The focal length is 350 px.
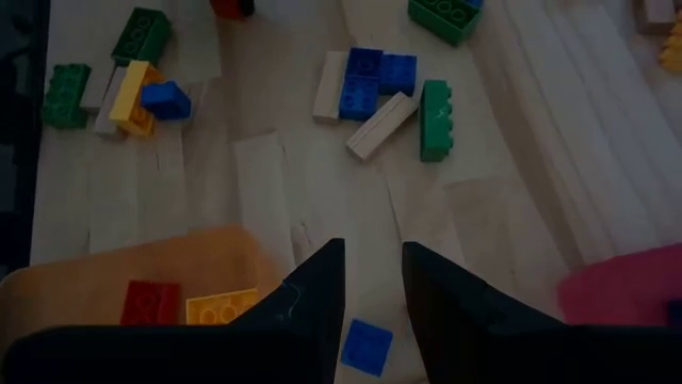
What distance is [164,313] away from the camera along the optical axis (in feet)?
0.881

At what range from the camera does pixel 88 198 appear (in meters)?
0.327

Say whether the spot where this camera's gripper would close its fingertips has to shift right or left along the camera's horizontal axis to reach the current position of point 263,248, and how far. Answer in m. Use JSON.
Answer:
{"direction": "left", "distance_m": 0.080}

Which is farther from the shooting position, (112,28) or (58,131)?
(112,28)

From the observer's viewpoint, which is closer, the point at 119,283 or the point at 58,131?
the point at 119,283

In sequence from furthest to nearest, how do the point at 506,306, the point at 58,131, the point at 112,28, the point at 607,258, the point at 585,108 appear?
1. the point at 112,28
2. the point at 58,131
3. the point at 585,108
4. the point at 607,258
5. the point at 506,306

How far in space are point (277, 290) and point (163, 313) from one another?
24.3cm

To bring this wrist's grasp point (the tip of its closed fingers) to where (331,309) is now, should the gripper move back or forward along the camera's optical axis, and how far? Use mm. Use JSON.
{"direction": "back", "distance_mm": 34}

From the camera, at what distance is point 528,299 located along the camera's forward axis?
273 mm

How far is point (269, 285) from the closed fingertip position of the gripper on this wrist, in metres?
0.195

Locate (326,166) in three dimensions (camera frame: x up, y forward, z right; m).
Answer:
(0.024, 0.319, -0.016)

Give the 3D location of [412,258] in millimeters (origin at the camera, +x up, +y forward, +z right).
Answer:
(-17, 93, 18)

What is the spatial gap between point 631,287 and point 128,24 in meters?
0.522

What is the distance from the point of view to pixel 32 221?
1.066 feet

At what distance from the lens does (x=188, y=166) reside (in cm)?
32.9

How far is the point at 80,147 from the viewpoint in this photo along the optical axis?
0.344 m

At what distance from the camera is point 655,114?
1.018 ft

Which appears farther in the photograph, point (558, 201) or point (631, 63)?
point (631, 63)

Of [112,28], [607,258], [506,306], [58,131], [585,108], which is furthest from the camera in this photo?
[112,28]

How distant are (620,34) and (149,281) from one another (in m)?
0.496

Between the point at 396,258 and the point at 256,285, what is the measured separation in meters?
0.119

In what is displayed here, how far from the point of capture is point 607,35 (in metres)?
0.338

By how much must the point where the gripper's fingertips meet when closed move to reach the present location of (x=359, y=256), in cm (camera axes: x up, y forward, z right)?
(-3.5, 18.4, 0.3)

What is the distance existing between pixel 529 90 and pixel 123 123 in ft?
1.253

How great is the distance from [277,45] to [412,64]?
0.145 m

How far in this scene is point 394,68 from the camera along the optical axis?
12.60 inches

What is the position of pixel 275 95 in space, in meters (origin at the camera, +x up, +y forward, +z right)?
(0.097, 0.346, -0.068)
